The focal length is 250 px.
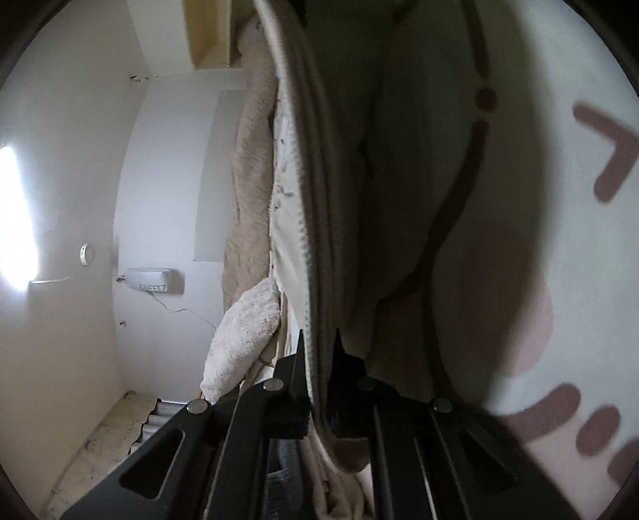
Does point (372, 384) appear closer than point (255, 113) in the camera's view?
Yes

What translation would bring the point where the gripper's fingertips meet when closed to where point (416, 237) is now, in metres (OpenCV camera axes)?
(0.042, -0.050, -0.033)

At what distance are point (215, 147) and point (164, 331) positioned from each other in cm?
110.5

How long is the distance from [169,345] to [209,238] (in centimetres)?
66.8

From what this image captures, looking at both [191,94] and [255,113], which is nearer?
[255,113]

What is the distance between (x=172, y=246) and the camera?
3.910 feet

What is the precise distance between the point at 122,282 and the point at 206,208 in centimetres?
68.1

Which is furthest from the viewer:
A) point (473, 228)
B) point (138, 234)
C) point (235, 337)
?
point (138, 234)

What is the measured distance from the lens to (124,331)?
1108 mm

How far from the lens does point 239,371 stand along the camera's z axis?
61.1cm

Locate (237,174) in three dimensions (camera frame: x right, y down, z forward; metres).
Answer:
(-0.365, -0.455, 1.017)

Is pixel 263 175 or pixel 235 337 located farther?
pixel 263 175

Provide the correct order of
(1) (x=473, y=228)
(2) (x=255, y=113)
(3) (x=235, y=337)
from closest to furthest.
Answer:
(1) (x=473, y=228), (3) (x=235, y=337), (2) (x=255, y=113)

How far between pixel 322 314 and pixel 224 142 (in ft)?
4.944

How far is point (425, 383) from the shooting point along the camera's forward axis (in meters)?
0.093

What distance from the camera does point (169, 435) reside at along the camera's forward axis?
47 millimetres

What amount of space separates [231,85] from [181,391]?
6.558 feet

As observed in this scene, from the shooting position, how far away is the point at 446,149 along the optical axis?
77 millimetres

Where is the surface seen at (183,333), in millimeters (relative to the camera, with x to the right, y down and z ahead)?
(-762, 337, 1220)

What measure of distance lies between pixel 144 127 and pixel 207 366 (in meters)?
1.518

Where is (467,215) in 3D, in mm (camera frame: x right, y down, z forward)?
(54, -21, 74)

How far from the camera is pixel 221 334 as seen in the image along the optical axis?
28.34 inches

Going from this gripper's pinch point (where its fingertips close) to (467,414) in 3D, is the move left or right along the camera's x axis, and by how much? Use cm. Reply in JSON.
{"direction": "right", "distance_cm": 4.6}

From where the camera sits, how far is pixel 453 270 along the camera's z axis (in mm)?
83

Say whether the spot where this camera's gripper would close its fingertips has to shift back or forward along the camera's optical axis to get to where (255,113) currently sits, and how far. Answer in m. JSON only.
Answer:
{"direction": "forward", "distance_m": 0.833}

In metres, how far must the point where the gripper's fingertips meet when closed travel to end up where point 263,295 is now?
0.665

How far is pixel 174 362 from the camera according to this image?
1204mm
